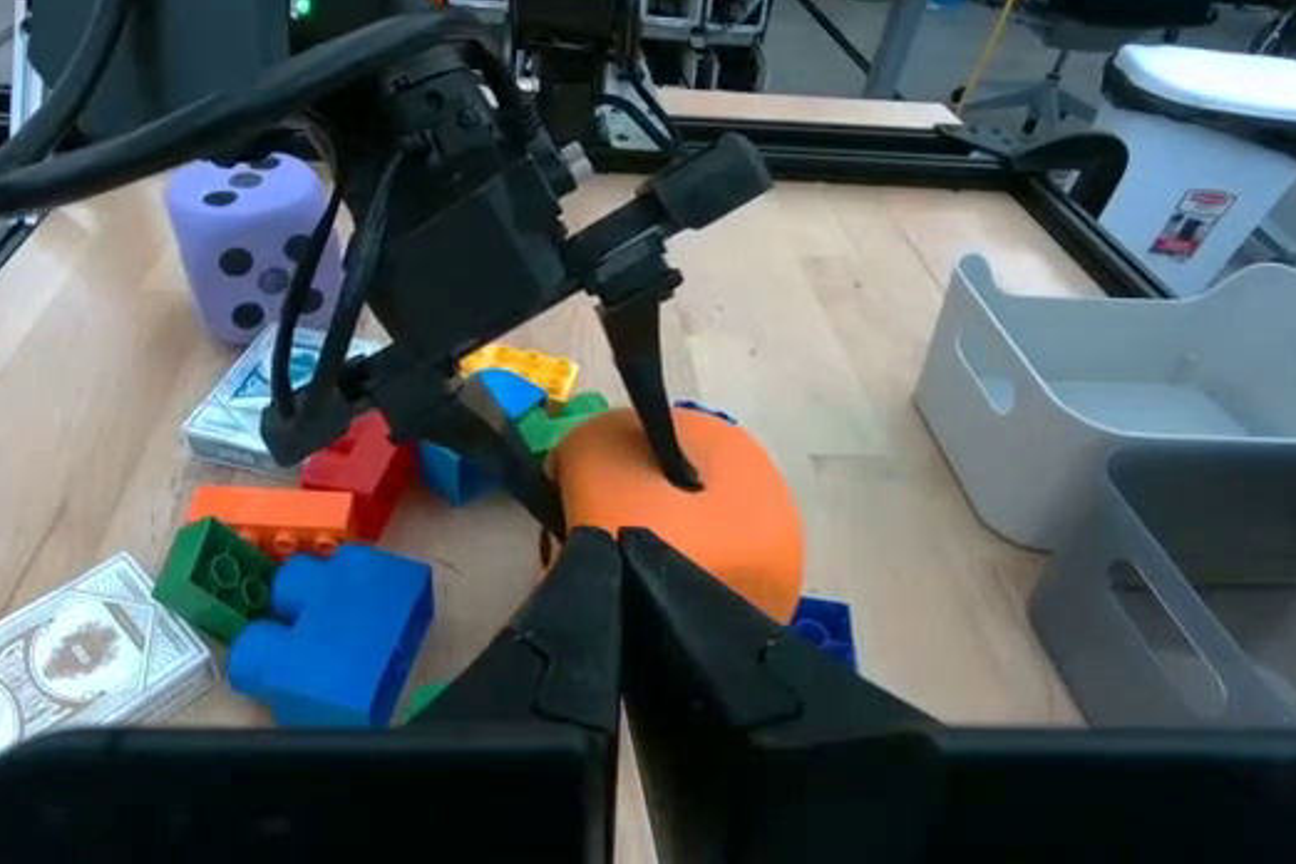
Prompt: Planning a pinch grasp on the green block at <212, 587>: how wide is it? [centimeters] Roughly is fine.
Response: 4 centimeters.

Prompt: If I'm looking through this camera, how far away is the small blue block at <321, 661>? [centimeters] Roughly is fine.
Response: 28 centimeters.

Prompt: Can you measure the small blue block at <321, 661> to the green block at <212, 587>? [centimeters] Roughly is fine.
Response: 5 centimeters.

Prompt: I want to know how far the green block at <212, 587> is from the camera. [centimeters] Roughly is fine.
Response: 29 centimeters.

